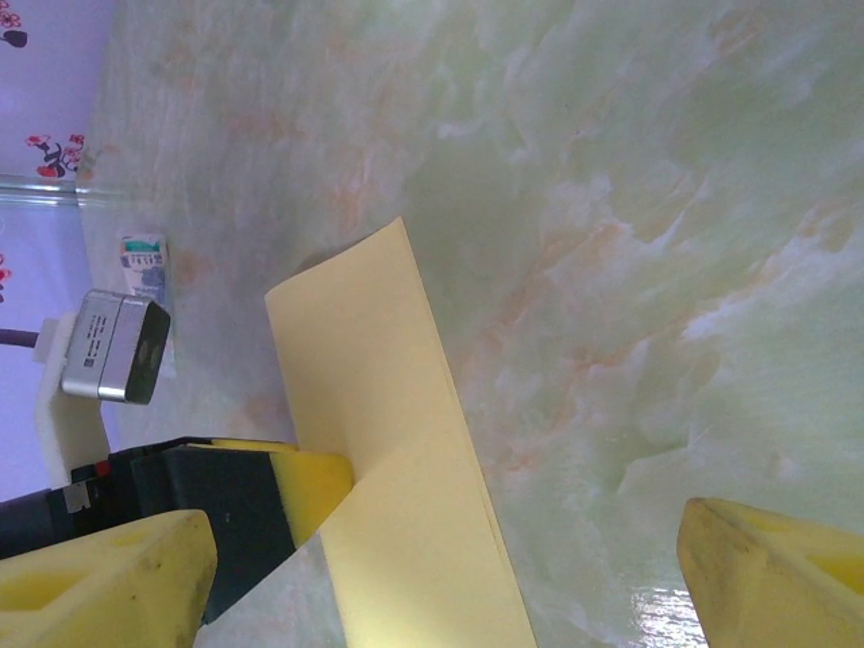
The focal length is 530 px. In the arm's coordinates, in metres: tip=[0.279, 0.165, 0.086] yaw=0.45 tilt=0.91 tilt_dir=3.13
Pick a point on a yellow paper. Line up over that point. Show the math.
Yellow paper: pixel (419, 563)
Where the gripper would land: (651, 442)
Error right in the picture ≈ -0.100 m
Error up in the picture ≈ -0.073 m
Picture right, in the arm's axes = (cos(yaw), sin(yaw)) = (cos(0.45), sin(0.45)) = (0.900, 0.435)
Picture up, in the arm's axes = (-sin(yaw), cos(yaw)) = (-0.435, 0.900)
Move = error right × picture right + error up × picture up = -0.100 × (0.900, 0.435) + (-0.073) × (-0.435, 0.900) = (-0.058, -0.109) m
Goal = tip + move = (0.279, 0.165) + (-0.058, -0.109) = (0.221, 0.056) m
Length of the move = √((-0.058)² + (-0.109)²) = 0.123 m
Lined up before moving (within 0.02 m)? 0.123 ≥ 0.02, so no
